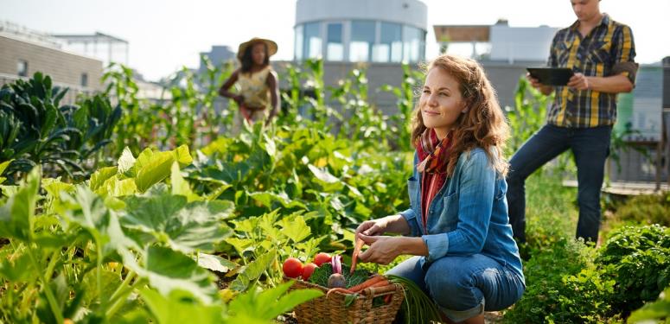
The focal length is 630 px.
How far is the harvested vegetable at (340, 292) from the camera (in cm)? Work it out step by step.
Opposite edges: (325, 295), (353, 292)
Physical span ≈ 9.0 cm
Apparent span = √((353 − 325)² + (295 − 292)²) = 28 px
Distance from the camera = focal length × physical span / apparent span = 630 × 9.0 / 28 = 202.5 cm
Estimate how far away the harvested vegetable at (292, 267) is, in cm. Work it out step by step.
Opposite edges: (282, 267), (303, 267)
Physical span ≈ 7.6 cm
Apparent span = 303 − 282 = 21 px
Distance from the camera = focal length × physical span / apparent span = 630 × 7.6 / 21 = 228.0 cm
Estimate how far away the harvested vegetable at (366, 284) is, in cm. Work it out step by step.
Opposite edges: (348, 289), (386, 279)
Physical span ≈ 13.0 cm
Apparent span = √((386 − 348)² + (289 − 279)²) = 39 px
Distance from the camera = focal length × physical span / apparent span = 630 × 13.0 / 39 = 210.0 cm
